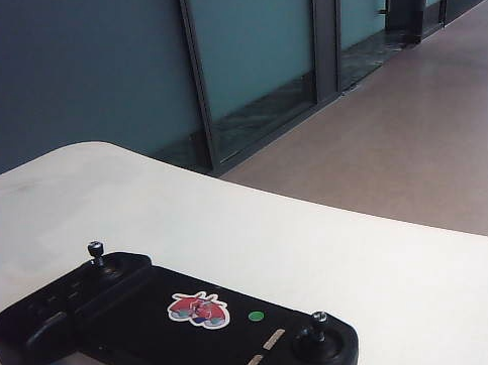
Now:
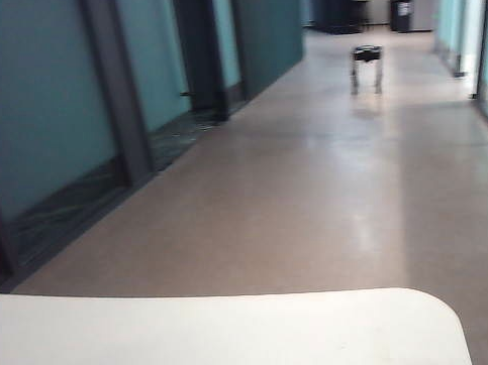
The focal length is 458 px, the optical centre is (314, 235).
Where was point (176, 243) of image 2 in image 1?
[350, 165]
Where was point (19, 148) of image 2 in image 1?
[231, 54]
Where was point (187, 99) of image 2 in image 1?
[382, 17]
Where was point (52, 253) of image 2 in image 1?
[243, 156]
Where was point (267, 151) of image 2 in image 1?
[455, 82]
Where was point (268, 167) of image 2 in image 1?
[453, 100]
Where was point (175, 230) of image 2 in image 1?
[351, 152]
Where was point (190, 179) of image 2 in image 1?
[371, 103]
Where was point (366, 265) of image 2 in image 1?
out of view
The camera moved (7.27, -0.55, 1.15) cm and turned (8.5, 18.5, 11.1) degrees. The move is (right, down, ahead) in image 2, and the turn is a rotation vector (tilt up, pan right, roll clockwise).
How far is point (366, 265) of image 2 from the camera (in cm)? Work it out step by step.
Match in image 1: out of view, so can't triangulate
Estimated depth ~ 186.4 cm
